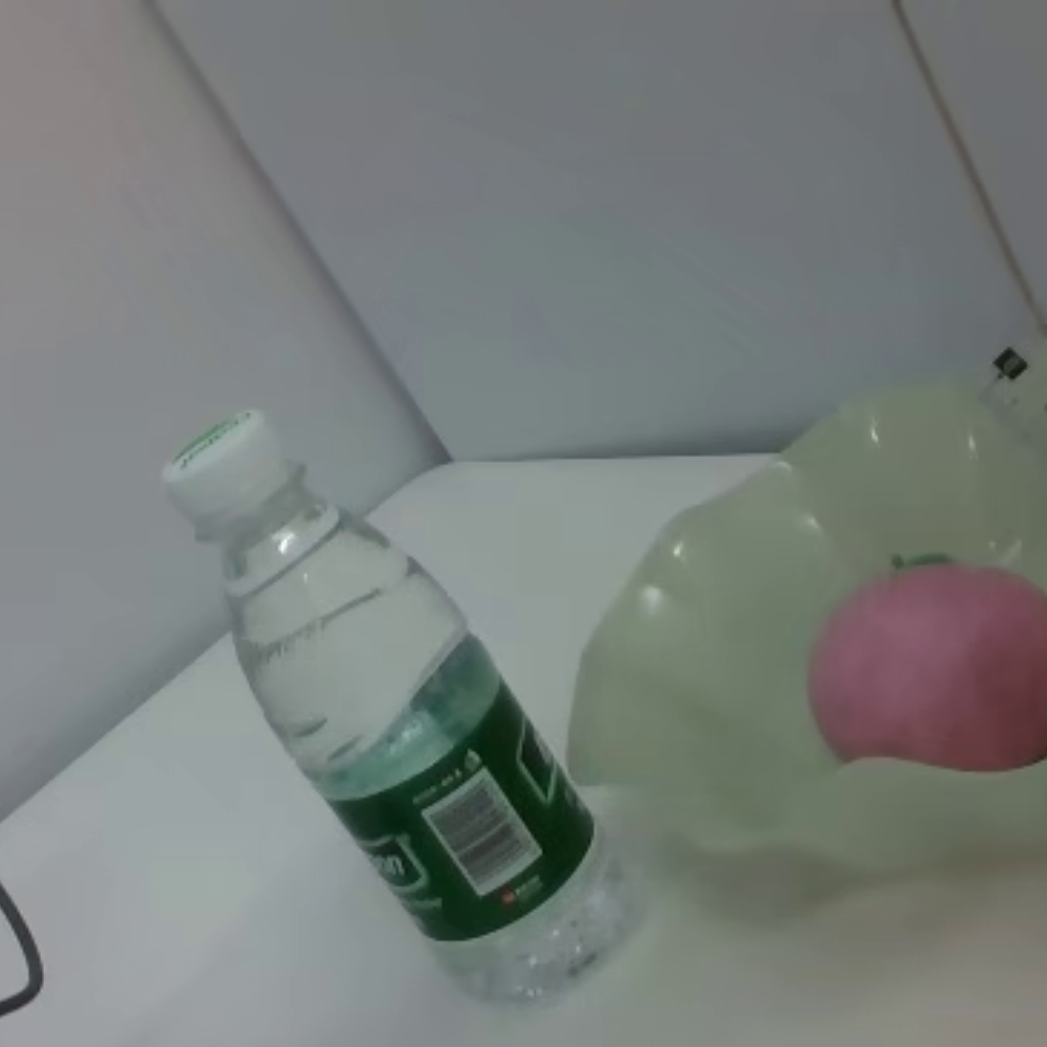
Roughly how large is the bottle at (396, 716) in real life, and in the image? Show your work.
Actual size ~ 17.8 cm
Opposite edges: (207, 432), (573, 981)
Size in the image = sqrt((573 - 207)**2 + (981 - 432)**2) = 660 px
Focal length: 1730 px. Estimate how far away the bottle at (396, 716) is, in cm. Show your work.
Distance from the camera = focal length * actual size / size in the image = 1730 * 17.8 / 660 = 46.7 cm
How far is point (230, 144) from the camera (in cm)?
86.4
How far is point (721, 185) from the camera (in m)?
0.641
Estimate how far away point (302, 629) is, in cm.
44.1
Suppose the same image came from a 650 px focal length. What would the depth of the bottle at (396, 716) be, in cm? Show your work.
Distance from the camera = focal length * actual size / size in the image = 650 * 17.8 / 660 = 17.5 cm
